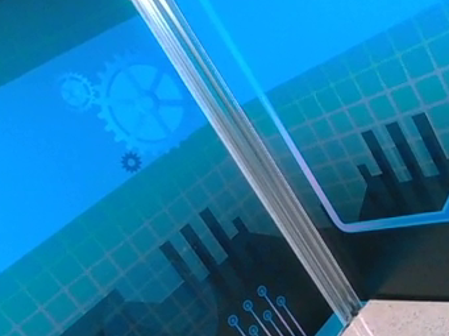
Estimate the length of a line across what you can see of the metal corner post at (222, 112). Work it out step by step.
Actual size ≈ 5.6 cm
Edge pixels: (210, 121), (239, 103)
Apparent size = sqrt((239 - 210)^2 + (121 - 103)^2) = 34 px
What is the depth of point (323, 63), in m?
0.68
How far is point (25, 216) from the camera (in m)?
0.67
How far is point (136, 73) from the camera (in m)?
0.78
